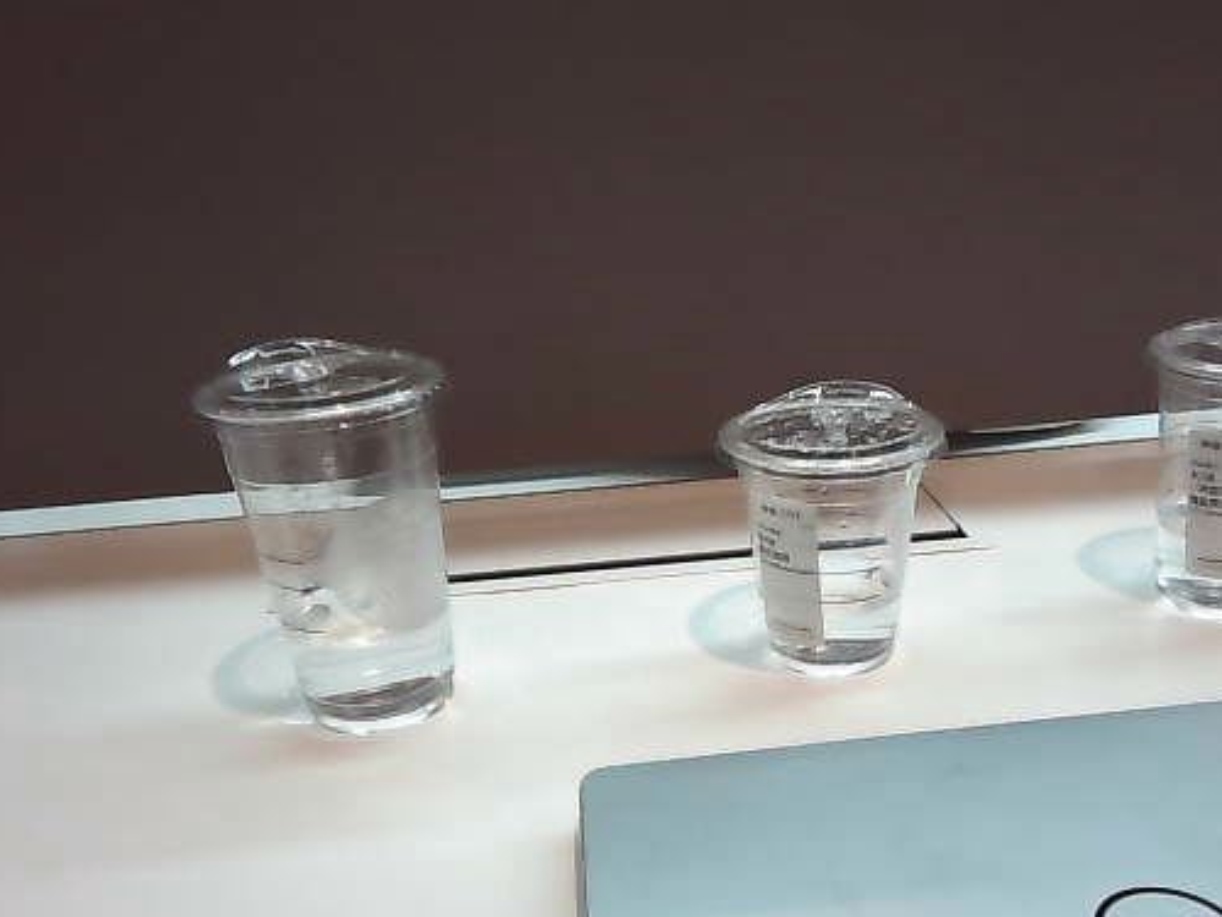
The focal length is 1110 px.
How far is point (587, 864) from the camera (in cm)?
36.2
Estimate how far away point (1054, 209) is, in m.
0.69
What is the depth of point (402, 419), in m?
0.43
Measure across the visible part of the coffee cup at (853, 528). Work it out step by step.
Physical span ≈ 12.8 cm
Endpoints: (818, 382), (885, 658)
Span in the image = √((885 − 818)² + (658 − 382)²) = 284 px
